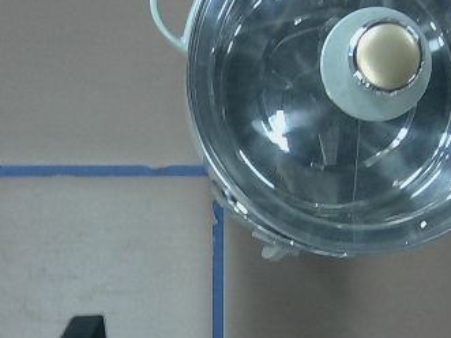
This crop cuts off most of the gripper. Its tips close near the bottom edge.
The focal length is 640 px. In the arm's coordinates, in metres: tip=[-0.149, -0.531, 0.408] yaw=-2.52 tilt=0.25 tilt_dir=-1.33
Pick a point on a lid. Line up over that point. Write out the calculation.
Lid: at (365, 62)
Spot straight below the gripper: (232, 234)
Gap right in the image ≈ 0.071 m
Gap up in the image ≈ 0.111 m
Image right, in the arm's axes = (cos(yaw), sin(yaw)) = (cos(-2.52), sin(-2.52)) = (-0.813, -0.582)
Image up, in the arm's axes = (-sin(yaw), cos(yaw)) = (0.582, -0.813)
Move = gap right × image right + gap up × image up = 0.071 × (-0.813, -0.582) + 0.111 × (0.582, -0.813) = (0.007, -0.132) m
Goal = tip + move = (-0.149, -0.531) + (0.007, -0.132) = (-0.142, -0.663) m
Length of the move = √(0.007² + (-0.132)²) = 0.132 m
Lined up before the move (within 0.02 m)? 0.132 ≥ 0.02, so no
